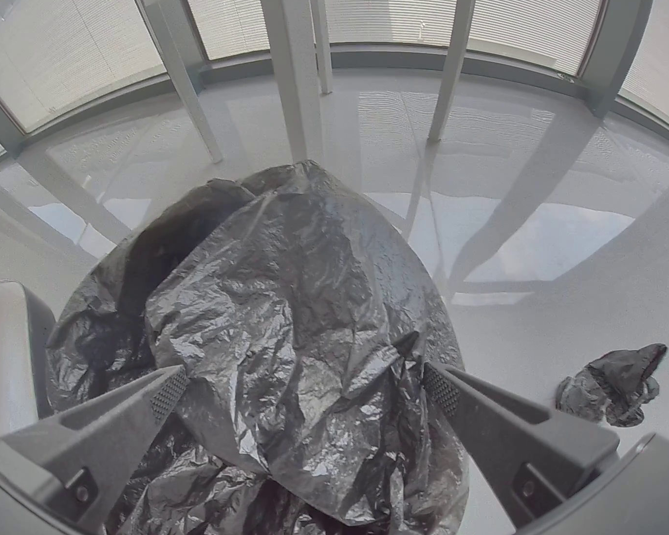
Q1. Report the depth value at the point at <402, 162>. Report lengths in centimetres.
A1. 48.1 cm.

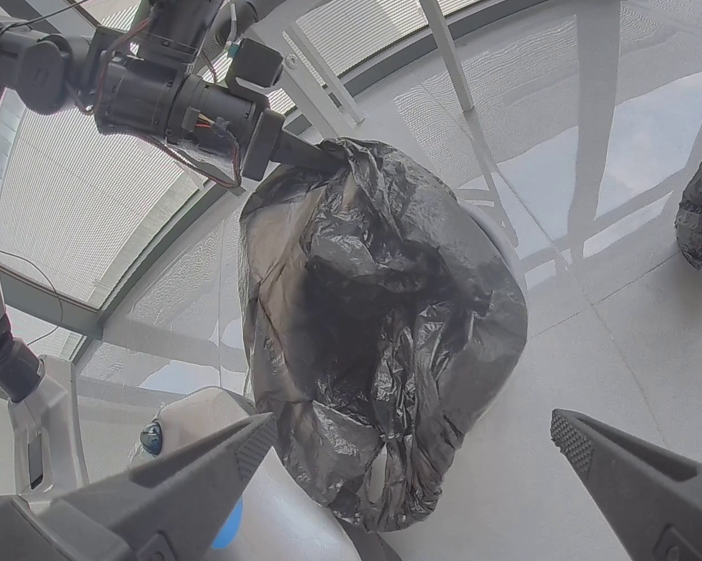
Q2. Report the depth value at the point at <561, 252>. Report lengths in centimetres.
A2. 37.0 cm.

